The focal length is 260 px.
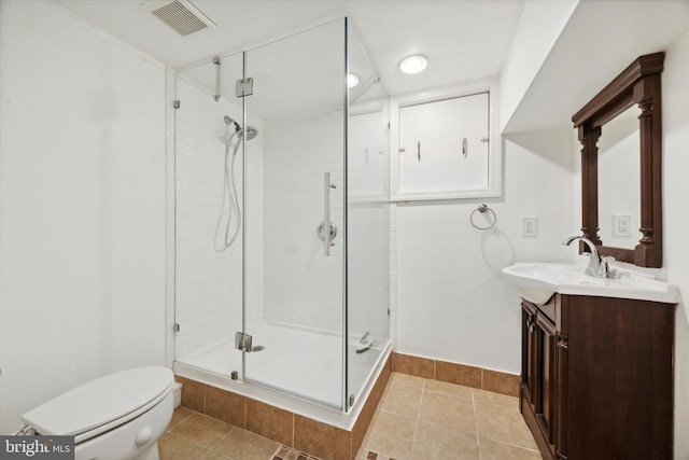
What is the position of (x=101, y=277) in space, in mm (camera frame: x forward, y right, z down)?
(1398, -1302, 254)

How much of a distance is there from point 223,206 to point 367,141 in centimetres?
125

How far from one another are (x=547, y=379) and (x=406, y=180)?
56.9 inches

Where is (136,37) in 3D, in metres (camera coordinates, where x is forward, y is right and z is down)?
(1.47, -1.18, -1.09)

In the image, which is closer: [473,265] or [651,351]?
[651,351]

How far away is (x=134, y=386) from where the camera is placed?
1.17 m

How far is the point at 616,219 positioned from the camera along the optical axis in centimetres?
130

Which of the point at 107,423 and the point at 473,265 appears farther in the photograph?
the point at 473,265

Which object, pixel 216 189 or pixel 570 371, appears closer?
pixel 570 371

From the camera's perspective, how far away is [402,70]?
5.69 ft

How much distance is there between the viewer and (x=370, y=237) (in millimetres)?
1702

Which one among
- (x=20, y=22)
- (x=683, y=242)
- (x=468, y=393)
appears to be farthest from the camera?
(x=468, y=393)

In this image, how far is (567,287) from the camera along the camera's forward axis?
1.01 metres

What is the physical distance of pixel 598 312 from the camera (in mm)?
990

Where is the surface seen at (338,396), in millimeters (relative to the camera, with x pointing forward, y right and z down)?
(1329, -30, 850)

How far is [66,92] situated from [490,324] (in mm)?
2762

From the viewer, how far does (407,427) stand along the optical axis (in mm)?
1468

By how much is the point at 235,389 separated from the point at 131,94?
1.82 m

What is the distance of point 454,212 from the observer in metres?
1.89

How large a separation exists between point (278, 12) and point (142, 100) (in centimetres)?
100

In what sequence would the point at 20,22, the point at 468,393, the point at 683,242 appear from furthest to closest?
the point at 468,393 > the point at 20,22 > the point at 683,242

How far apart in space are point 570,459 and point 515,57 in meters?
1.86

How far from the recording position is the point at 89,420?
0.95m
